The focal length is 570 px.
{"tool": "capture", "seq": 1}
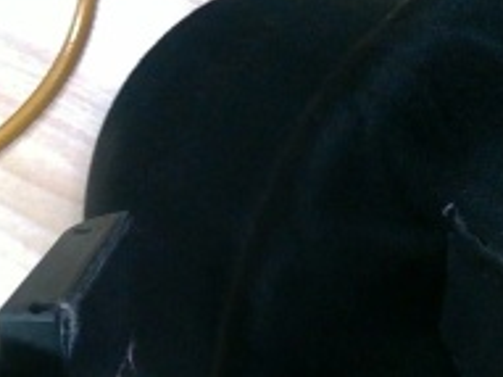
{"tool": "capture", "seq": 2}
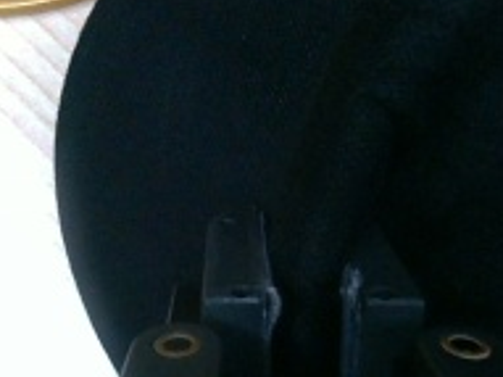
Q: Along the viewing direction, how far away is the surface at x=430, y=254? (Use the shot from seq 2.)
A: 14.0 cm, roughly.
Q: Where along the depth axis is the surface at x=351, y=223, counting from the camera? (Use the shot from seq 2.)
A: Around 9.3 cm.
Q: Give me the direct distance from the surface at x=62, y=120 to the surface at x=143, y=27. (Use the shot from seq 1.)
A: Roughly 4.1 cm in a straight line.
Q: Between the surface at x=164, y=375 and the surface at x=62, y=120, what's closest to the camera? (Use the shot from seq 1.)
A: The surface at x=164, y=375 is the nearer one.
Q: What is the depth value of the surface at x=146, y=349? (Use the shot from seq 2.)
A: The surface at x=146, y=349 sits about 7.1 cm away.
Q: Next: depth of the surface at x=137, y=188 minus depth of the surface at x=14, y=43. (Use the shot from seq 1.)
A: Close to -2.5 cm.
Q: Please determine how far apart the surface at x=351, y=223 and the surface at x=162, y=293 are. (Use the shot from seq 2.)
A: 7.5 cm
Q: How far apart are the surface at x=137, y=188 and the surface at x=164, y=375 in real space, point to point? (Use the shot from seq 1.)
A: Around 5.2 cm.
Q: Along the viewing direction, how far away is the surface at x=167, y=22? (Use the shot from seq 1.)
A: The surface at x=167, y=22 sits about 19.4 cm away.
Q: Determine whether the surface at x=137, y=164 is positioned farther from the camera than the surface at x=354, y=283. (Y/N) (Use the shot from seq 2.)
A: Y
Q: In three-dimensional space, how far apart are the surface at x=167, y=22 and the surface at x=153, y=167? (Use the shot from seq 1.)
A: It's about 5.9 cm.
